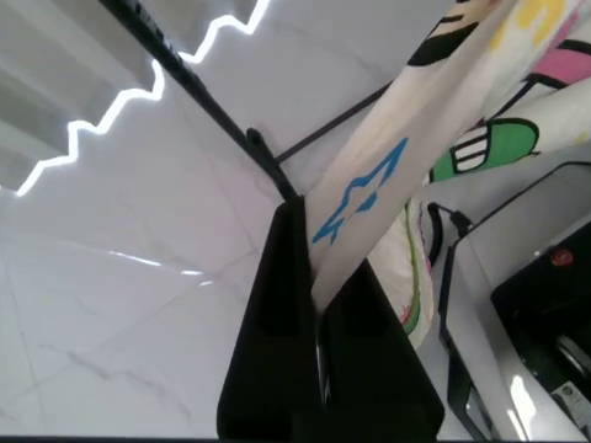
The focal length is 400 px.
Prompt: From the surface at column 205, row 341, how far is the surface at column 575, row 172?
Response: 88 cm

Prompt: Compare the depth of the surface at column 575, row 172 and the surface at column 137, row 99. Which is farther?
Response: The surface at column 137, row 99

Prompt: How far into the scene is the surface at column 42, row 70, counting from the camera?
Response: 105 cm

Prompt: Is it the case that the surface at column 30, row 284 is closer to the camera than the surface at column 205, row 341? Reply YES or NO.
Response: NO

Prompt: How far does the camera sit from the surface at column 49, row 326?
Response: 114 cm

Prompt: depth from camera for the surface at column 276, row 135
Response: 112 cm

